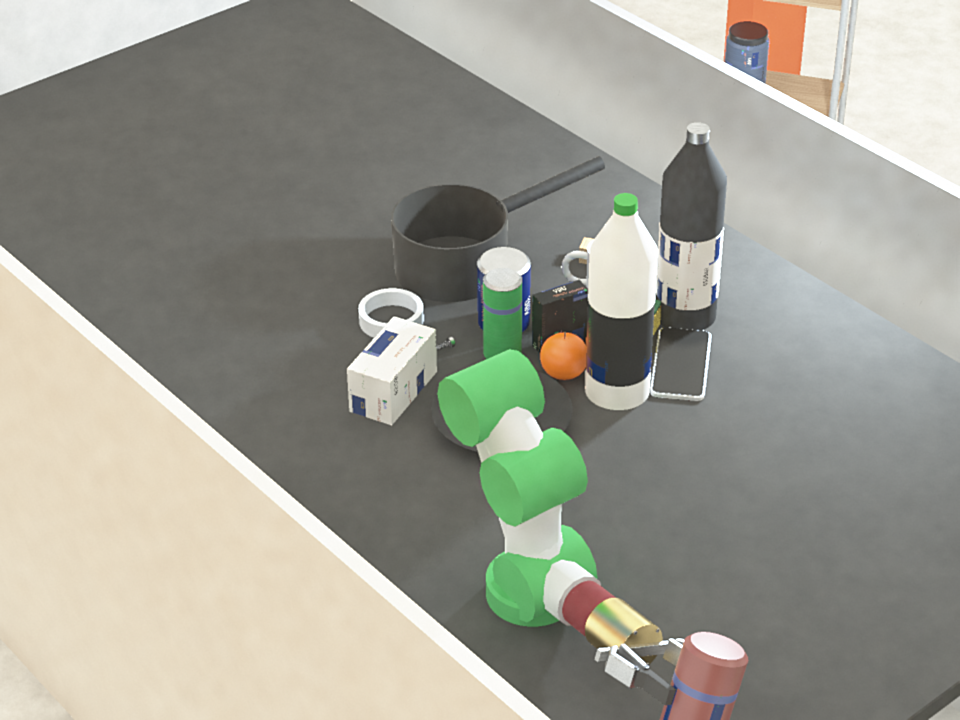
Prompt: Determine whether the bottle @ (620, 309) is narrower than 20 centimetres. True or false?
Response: True.

